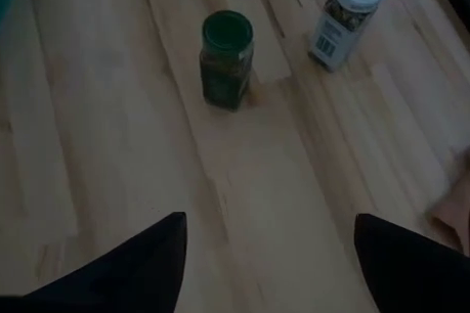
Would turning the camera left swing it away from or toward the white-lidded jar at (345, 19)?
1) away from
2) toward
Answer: 1) away from
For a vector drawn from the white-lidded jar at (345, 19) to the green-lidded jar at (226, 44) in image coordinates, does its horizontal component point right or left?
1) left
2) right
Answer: 1) left
